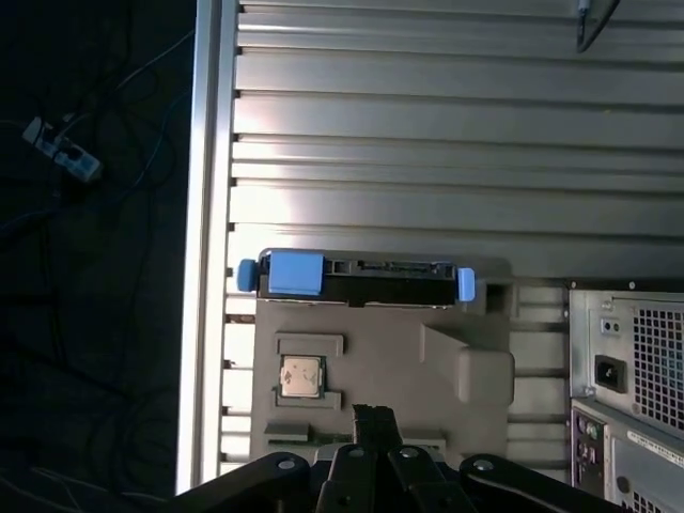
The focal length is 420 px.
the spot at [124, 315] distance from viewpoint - 45 in
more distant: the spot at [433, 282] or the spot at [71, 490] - the spot at [71, 490]
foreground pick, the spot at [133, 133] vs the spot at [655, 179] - the spot at [655, 179]
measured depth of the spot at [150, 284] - 46 in
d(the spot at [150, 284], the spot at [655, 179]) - 45 in
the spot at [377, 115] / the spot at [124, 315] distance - 41 in
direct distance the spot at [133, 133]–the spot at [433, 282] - 48 in
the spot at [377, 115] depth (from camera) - 15 in
